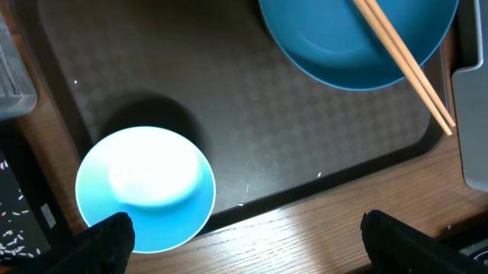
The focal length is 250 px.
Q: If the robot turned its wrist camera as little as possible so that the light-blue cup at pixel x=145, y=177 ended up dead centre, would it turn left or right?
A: Left.
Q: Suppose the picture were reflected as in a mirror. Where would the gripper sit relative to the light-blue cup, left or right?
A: Left.
